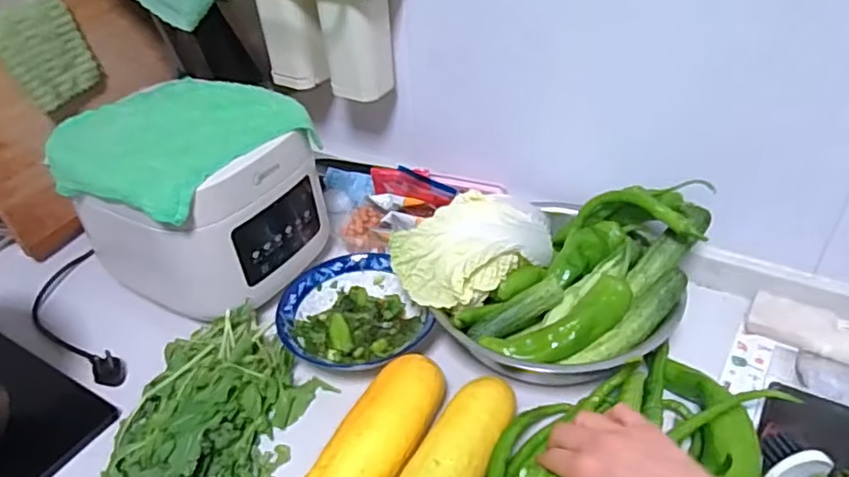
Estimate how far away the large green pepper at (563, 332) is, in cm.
59.4
